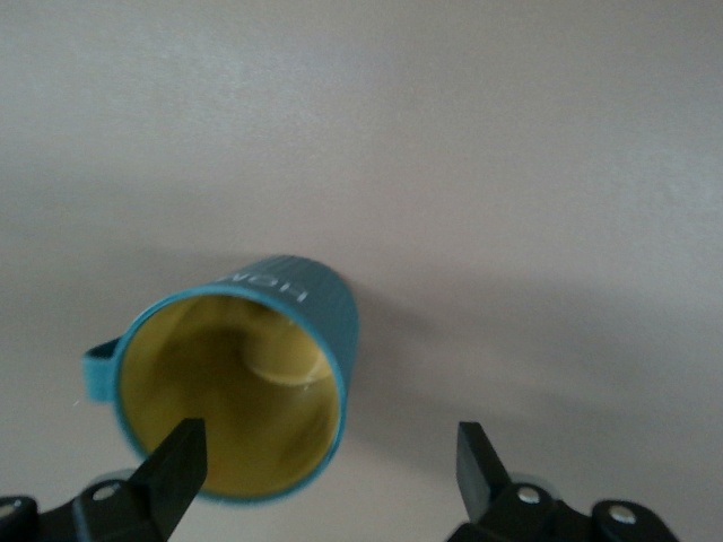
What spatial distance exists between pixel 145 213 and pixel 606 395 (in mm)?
274

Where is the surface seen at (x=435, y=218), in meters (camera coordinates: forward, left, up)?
(0.230, -0.037, 0.029)

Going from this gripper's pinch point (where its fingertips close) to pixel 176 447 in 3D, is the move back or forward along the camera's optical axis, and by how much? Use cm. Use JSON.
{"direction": "back", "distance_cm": 3.5}

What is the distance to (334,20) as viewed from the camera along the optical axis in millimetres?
216

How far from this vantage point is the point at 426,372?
245mm

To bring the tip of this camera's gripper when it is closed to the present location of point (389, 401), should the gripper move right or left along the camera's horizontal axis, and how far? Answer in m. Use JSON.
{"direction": "right", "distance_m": 0.025}

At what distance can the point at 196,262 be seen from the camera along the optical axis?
0.24 m

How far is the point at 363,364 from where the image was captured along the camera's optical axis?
0.25 m

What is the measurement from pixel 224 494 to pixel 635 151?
24.1 centimetres

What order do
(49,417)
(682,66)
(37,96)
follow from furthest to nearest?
(49,417)
(37,96)
(682,66)

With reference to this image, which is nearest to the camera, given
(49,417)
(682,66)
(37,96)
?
(682,66)

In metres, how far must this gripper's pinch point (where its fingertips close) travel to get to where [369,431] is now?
0.10

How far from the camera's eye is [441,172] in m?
0.23

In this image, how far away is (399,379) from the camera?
9.73 inches

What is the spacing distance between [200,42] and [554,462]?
0.983 feet

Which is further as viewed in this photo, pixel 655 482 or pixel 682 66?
pixel 655 482

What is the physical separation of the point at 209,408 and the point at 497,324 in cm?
15.2

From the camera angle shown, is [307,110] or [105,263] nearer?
[307,110]

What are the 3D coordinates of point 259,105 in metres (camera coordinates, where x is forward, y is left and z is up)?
(0.226, 0.055, 0.087)

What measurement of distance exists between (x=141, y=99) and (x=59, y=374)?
0.559ft

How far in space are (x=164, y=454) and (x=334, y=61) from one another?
19.0 cm

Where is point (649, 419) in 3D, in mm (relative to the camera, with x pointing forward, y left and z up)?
(241, -158, -82)

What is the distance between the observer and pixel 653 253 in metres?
0.23

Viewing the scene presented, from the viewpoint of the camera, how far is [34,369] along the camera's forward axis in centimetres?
26.3

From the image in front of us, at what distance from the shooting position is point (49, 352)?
0.854 ft

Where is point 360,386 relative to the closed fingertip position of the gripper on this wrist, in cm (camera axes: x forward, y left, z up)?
(8.6, -0.9, -0.5)

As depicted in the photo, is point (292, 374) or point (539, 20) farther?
point (292, 374)
